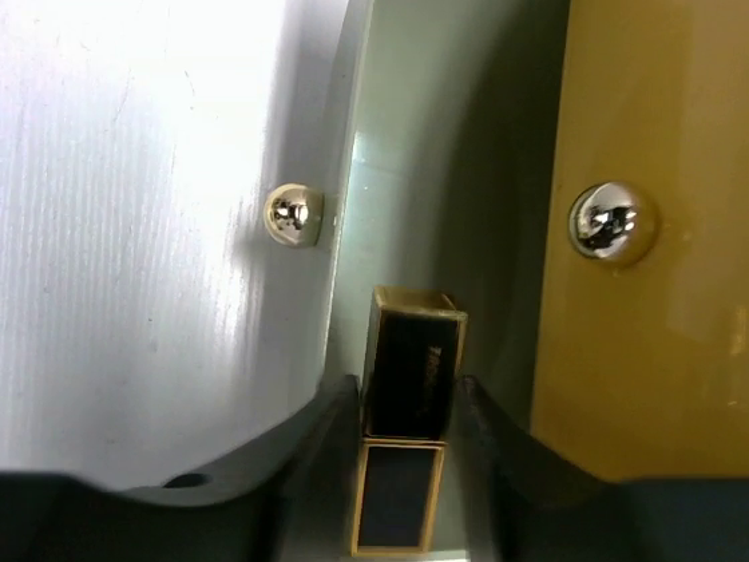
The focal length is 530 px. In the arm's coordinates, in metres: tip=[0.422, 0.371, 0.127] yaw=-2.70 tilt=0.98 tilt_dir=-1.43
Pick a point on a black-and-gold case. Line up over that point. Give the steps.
Black-and-gold case: pixel (407, 402)
Where the gripper would land: (406, 387)
Gap right in the picture ~ -0.004 m
Gap up in the picture ~ -0.002 m
Picture right, in the arm's axes = (cos(yaw), sin(yaw)) = (cos(-2.70), sin(-2.70)) = (-0.904, -0.427)
Picture up, in the arm's axes = (-sin(yaw), cos(yaw)) = (0.427, -0.904)
Move = gap right * picture right + gap up * picture up = -0.004 * (-0.904, -0.427) + (-0.002) * (0.427, -0.904) = (0.003, 0.004) m
Goal = tip + move = (0.422, 0.371) + (0.003, 0.004) = (0.425, 0.375) m
Length of the move = sqrt(0.003**2 + 0.004**2) = 0.005 m
Lined up to begin with (within 0.02 m)? 0.005 < 0.02, so yes
